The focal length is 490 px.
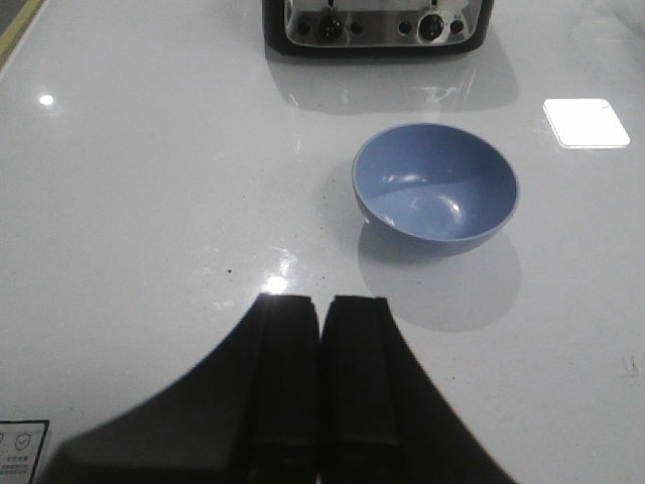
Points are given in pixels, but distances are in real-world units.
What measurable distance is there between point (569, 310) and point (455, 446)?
0.366 metres

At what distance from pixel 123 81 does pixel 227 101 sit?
0.128m

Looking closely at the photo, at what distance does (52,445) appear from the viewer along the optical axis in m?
0.322

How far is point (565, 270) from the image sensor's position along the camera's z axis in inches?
16.29

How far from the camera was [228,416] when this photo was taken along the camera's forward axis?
0.070m

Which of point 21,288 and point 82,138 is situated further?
point 82,138

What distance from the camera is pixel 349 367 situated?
88 mm

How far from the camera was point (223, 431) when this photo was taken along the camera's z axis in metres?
0.067

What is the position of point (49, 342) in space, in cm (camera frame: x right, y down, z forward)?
(-20.2, 9.1, 36.8)

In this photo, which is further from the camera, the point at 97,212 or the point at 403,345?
the point at 97,212

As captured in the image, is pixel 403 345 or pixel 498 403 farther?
pixel 498 403

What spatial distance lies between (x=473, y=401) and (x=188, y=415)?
0.316m

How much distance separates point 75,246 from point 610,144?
0.522 meters

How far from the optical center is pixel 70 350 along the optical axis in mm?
364

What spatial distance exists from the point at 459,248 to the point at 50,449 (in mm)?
310

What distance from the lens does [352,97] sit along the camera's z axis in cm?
56.0

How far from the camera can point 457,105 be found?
553 mm

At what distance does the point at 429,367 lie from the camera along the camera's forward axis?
0.359 meters

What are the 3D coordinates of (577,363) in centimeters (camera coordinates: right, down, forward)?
(18.5, 10.5, 36.3)

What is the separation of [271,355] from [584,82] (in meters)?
0.610

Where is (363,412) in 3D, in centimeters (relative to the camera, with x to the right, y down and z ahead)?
(0.6, 3.0, 7.6)

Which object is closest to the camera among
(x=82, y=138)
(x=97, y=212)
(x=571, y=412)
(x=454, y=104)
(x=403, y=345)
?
(x=403, y=345)

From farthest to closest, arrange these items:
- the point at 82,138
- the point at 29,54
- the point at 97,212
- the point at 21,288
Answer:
1. the point at 29,54
2. the point at 82,138
3. the point at 97,212
4. the point at 21,288
